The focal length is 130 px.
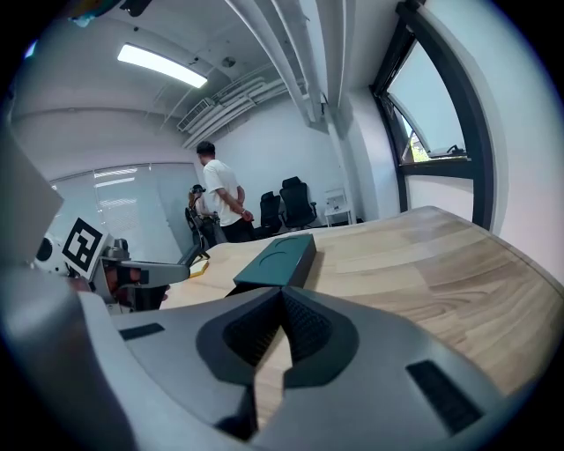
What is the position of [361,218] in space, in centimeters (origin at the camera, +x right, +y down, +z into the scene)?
(145.1, -9.1, 222.6)

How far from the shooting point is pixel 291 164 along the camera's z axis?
2414mm

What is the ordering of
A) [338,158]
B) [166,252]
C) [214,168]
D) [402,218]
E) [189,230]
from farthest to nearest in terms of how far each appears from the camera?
[189,230], [166,252], [338,158], [214,168], [402,218]

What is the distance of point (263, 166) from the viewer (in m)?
2.576

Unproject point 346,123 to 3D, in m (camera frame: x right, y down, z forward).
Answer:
(0.871, -1.346, 1.454)

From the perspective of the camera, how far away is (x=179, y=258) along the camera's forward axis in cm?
227.8

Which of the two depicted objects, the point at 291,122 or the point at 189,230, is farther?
the point at 189,230

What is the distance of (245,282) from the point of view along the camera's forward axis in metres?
0.285

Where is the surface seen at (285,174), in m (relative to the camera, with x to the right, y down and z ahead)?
(0.069, -0.938, 2.502)

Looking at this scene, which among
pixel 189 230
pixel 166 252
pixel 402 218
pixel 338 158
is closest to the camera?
pixel 402 218

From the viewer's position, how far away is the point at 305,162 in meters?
2.333

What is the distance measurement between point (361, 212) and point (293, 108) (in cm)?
235.4

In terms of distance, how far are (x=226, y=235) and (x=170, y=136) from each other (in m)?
3.018

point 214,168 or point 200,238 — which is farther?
point 200,238

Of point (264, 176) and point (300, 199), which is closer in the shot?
point (300, 199)

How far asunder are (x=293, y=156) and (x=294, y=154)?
0.037 m

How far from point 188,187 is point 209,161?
6.598ft

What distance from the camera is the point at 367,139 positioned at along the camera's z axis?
3.451ft

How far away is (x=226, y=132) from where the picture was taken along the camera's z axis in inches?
101.80

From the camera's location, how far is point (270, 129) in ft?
7.604

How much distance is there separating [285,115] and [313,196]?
168.1cm

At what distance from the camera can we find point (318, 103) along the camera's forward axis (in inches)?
54.66

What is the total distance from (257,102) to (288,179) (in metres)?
1.607
